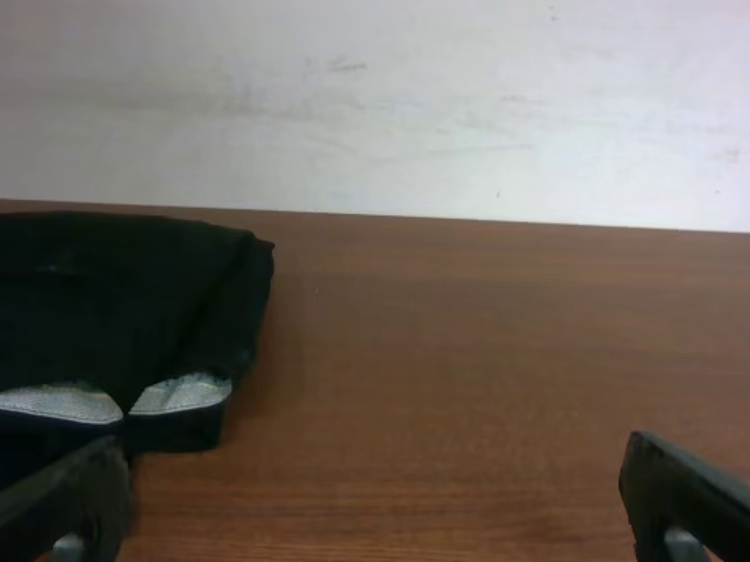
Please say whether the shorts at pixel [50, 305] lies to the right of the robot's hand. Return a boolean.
False

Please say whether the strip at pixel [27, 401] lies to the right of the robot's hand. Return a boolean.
False

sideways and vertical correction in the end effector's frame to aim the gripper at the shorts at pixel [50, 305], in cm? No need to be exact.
Left 20 centimetres and down 8 centimetres

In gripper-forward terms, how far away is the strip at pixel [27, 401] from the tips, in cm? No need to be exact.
14 centimetres

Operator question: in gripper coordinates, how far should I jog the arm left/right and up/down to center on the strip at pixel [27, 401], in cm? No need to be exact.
Left 18 centimetres and down 10 centimetres

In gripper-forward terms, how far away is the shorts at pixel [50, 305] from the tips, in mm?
202 millimetres

